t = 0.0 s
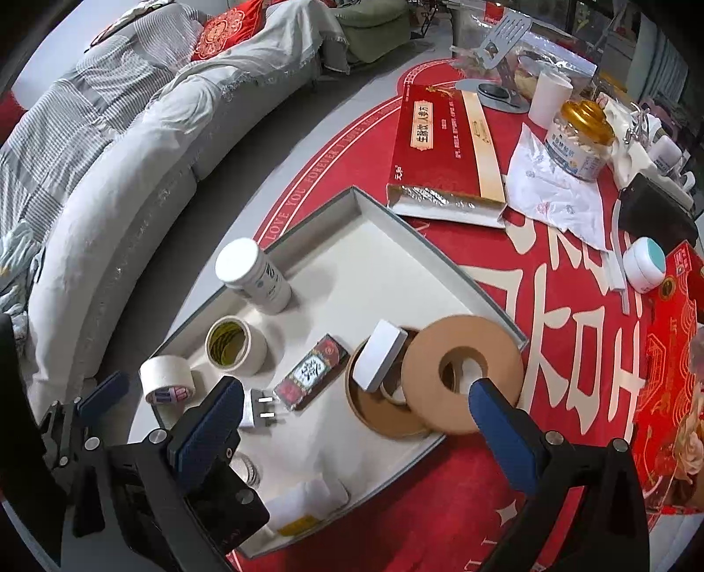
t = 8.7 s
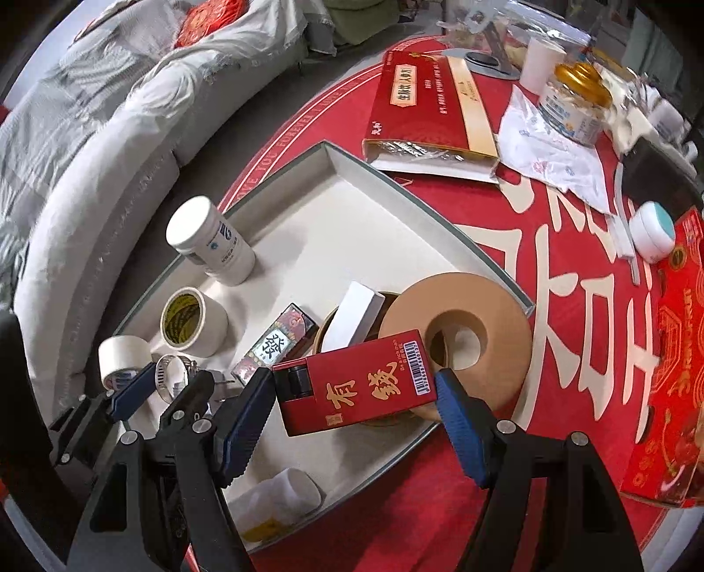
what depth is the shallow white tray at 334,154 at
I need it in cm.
Roughly 20.3 centimetres from the viewpoint.
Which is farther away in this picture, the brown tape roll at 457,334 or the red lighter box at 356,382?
The brown tape roll is farther.
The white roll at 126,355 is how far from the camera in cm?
14.8 centimetres or so.
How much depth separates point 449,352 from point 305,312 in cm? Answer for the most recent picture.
Around 3.5 centimetres deeper.
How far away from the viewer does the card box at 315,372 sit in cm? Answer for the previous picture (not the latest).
Maybe 20.1 centimetres.
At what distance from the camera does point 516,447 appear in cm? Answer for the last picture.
The camera is 6.1 centimetres from point 516,447.
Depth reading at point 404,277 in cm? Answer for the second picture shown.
Estimated at 18.7 centimetres.
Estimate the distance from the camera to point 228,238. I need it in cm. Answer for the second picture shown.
Roughly 16.5 centimetres from the viewpoint.
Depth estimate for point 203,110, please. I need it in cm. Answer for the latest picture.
I'd say 61.8 centimetres.
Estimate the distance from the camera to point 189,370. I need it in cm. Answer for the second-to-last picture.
Maybe 20.6 centimetres.
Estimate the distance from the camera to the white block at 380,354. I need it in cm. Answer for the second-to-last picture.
Around 18.2 centimetres.
